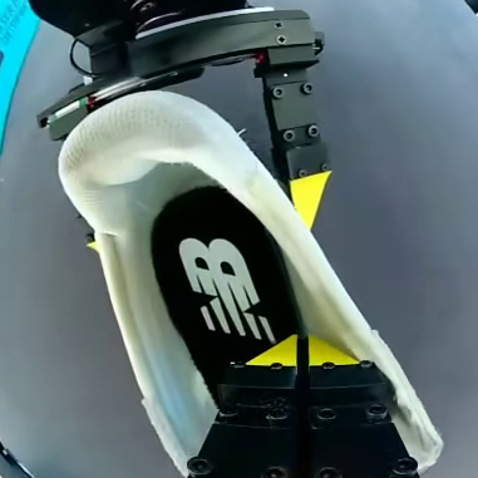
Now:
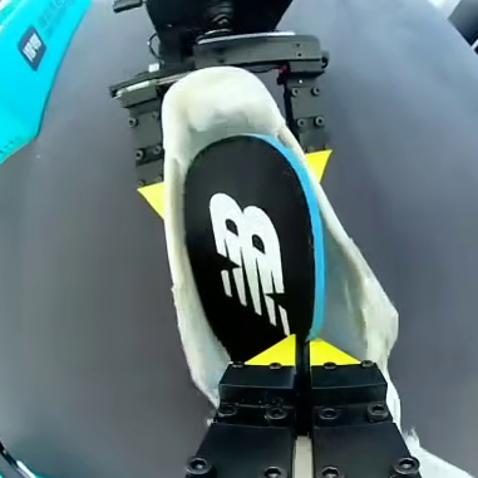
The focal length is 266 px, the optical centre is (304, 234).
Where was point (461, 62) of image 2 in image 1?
[469, 36]
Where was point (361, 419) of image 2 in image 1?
on the gripper
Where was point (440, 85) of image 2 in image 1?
[451, 64]
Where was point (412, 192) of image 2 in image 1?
[423, 194]
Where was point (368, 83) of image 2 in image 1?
[370, 62]
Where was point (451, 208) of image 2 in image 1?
[464, 210]
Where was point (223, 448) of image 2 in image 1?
on the gripper
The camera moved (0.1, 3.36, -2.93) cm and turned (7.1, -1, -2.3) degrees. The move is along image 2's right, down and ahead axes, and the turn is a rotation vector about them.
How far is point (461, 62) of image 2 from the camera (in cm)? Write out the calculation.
In image 1: (469, 36)
Lens distortion: too large to triangulate
Depth by eye ≈ 28.4 cm
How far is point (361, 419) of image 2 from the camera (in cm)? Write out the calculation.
In image 1: it moves with the camera, so can't triangulate
Depth by eye ≈ 6.3 cm
